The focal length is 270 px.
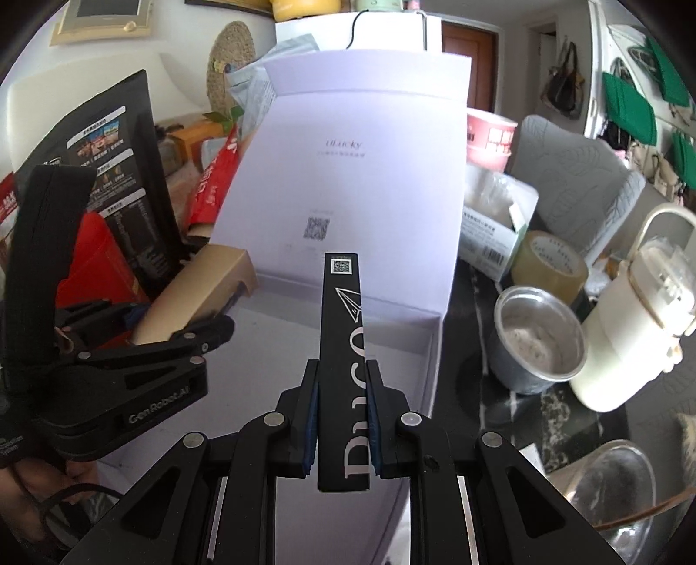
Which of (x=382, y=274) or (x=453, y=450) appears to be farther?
(x=382, y=274)

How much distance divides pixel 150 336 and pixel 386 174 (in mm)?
215

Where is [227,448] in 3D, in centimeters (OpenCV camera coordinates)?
(-3.4, 4.5, 6.5)

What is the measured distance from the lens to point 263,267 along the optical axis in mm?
220

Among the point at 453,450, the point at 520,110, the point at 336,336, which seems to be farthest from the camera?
the point at 520,110

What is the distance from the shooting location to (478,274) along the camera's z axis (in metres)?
0.299

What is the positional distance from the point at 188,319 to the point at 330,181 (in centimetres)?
15.9

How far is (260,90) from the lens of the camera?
1.022ft

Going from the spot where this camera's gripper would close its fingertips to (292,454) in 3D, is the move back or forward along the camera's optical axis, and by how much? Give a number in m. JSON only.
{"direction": "back", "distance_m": 0.064}

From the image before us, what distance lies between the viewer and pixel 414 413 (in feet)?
0.256

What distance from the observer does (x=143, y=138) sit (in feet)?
0.601

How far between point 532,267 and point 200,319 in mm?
329

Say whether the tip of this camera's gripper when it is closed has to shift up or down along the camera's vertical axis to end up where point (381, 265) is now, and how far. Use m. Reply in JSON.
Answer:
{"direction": "up", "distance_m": 0.059}

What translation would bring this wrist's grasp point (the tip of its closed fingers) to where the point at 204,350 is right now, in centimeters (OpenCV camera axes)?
(-7.7, -0.7, 0.3)

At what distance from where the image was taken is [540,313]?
205 millimetres

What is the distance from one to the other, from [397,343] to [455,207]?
12.1 cm

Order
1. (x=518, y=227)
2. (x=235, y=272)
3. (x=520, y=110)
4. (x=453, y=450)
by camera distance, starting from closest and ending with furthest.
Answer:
(x=453, y=450) → (x=235, y=272) → (x=518, y=227) → (x=520, y=110)

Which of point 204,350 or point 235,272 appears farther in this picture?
point 235,272

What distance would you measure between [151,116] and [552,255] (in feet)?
1.641

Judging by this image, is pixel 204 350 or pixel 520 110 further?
pixel 520 110

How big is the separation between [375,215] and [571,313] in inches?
7.92

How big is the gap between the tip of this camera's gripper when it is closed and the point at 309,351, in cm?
10.5

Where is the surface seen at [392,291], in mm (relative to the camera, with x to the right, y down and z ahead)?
(36, -3, 193)

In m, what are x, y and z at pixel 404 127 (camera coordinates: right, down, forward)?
(0.058, -0.158, 0.210)

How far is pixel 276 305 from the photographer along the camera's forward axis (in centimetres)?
24.1

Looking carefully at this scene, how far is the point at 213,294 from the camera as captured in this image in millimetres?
157

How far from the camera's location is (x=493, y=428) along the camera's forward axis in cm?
17.2
